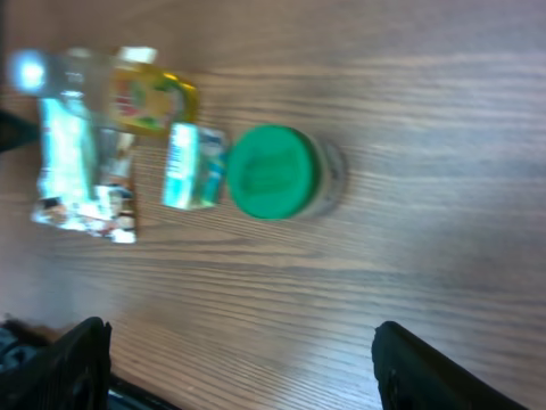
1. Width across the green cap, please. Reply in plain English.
It's about 2.6 inches across.
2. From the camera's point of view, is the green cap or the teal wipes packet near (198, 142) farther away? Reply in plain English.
That's the teal wipes packet.
